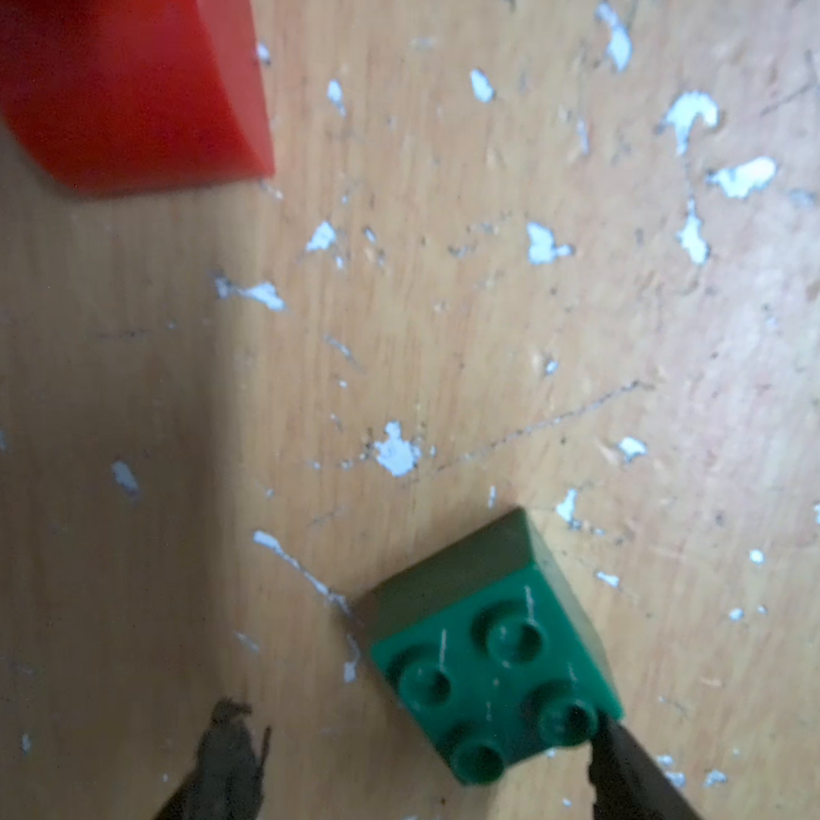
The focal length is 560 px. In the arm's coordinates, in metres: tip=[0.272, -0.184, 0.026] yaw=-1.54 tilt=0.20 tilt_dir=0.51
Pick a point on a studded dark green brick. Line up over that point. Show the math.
Studded dark green brick: pixel (491, 673)
Where the gripper would land: (413, 737)
Gap right in the image: about 0.013 m
Gap up in the image: about 0.014 m
Image right, in the arm's axes = (cos(yaw), sin(yaw)) = (cos(-1.54), sin(-1.54)) = (0.031, -1.000)
Image up, in the arm's axes = (-sin(yaw), cos(yaw)) = (1.000, 0.031)
Move = gap right * image right + gap up * image up = 0.013 * (0.031, -1.000) + 0.014 * (1.000, 0.031) = (0.014, -0.013) m
New position = tip + move = (0.272, -0.184) + (0.014, -0.013) = (0.286, -0.197) m
Distance to move = sqrt(0.014^2 + (-0.013)^2) = 0.019 m
Already lined up (within 0.02 m)? 0.019 < 0.02, so yes
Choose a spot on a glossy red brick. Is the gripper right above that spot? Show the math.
Glossy red brick: pixel (112, 77)
Where the gripper would land: (413, 737)
Gap right in the image: about -0.036 m
Gap up in the image: about 0.096 m
Image right, in the arm's axes = (cos(yaw), sin(yaw)) = (cos(-1.54), sin(-1.54)) = (0.031, -1.000)
Image up, in the arm's axes = (-sin(yaw), cos(yaw)) = (1.000, 0.031)
Move = gap right * image right + gap up * image up = -0.036 * (0.031, -1.000) + 0.096 * (1.000, 0.031) = (0.095, 0.039) m
New position = tip + move = (0.272, -0.184) + (0.095, 0.039) = (0.367, -0.145) m
Distance to move = sqrt(0.095^2 + 0.039^2) = 0.103 m
Lined up (within 0.02 m)? 0.103 >= 0.02, so no
